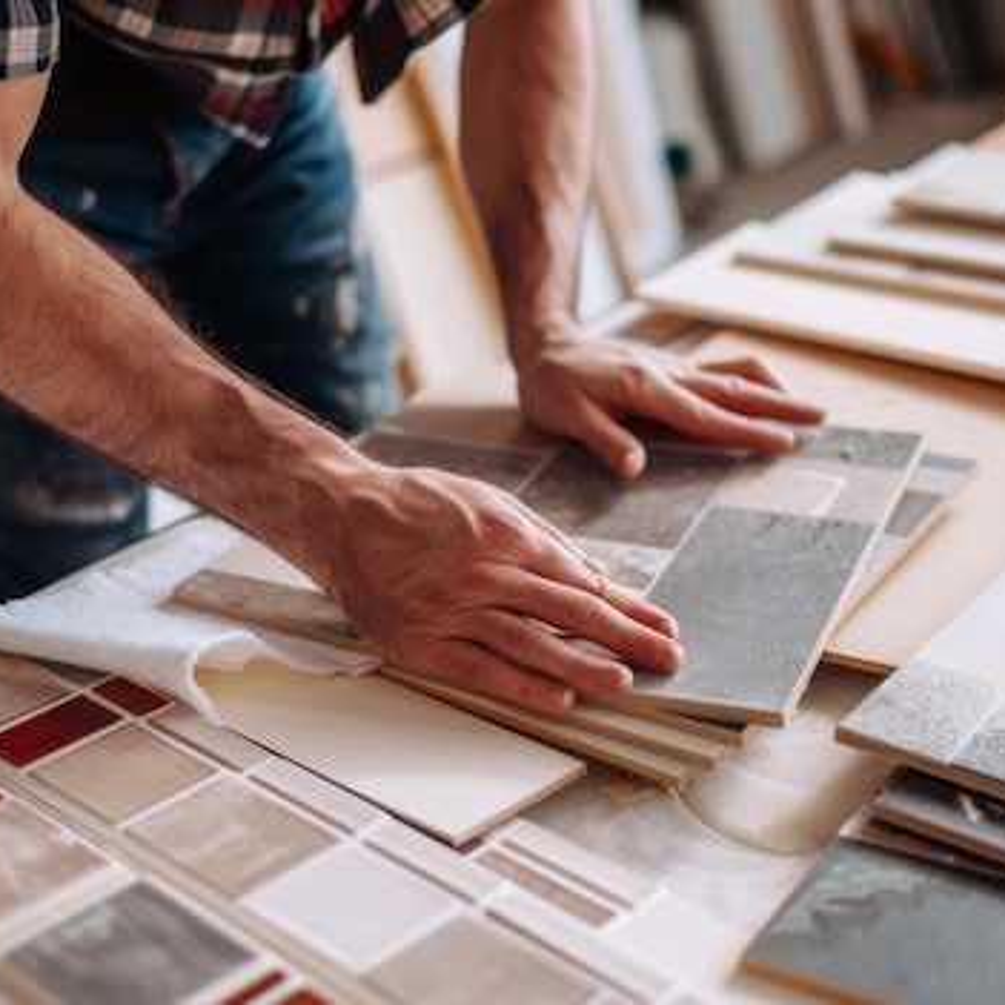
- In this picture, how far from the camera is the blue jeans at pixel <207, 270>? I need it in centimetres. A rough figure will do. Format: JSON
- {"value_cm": 159}
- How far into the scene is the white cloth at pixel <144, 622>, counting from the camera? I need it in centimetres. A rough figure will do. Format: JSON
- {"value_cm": 121}
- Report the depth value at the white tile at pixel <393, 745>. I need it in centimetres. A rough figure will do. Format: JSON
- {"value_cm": 112}
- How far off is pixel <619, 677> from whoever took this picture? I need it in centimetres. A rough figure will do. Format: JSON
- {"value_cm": 111}
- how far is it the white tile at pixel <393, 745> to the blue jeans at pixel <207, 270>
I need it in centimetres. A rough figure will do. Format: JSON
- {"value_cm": 55}
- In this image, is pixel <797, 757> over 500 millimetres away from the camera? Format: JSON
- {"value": true}
